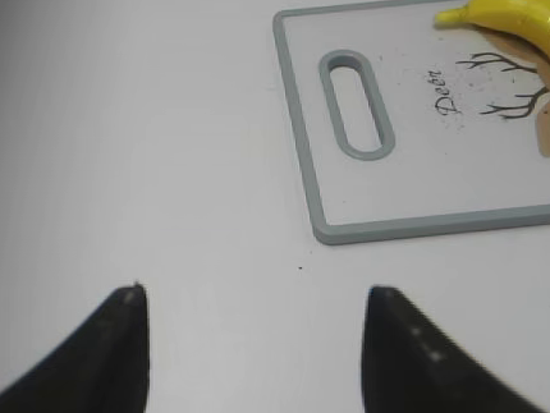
Operator: What is the range offset of point (101, 0) behind point (542, 284)? Give it in millimetres. Tell me briefly.
Robot: Seen from the camera, point (101, 0) lies further off than point (542, 284) by about 162mm.
Operator: What is the range offset of point (137, 14) behind point (468, 215)? Give it in millimetres. Tell me briefly.
Robot: Seen from the camera, point (137, 14) lies further off than point (468, 215) by about 130mm.
Operator: What is the range offset of point (480, 36) behind point (28, 205)? Give it in millimetres. Tell me briefly.
Robot: Seen from the camera, point (480, 36) lies further off than point (28, 205) by about 89mm.
Operator: From where this photo was taken, how far away is point (250, 207)? Give it in millimetres. Tell me briefly.
Robot: Measured from the camera, point (250, 207) is 406mm away.
Operator: Any idea how far point (137, 14) is from point (101, 0)? Give it in millimetres. Tell me briefly.
Robot: The distance of point (137, 14) from point (101, 0) is about 41mm.
Operator: I'd like to know the distance between point (28, 205) and point (480, 36). Give it in millimetres. Tell me briefly.
Robot: The 3D distance between point (28, 205) and point (480, 36) comes to 359mm.
Operator: distance from point (542, 284) to point (250, 207)? Give it in millimetres. Tell me briefly.
Robot: In the real scene, point (542, 284) and point (250, 207) are separated by 178mm, point to point.
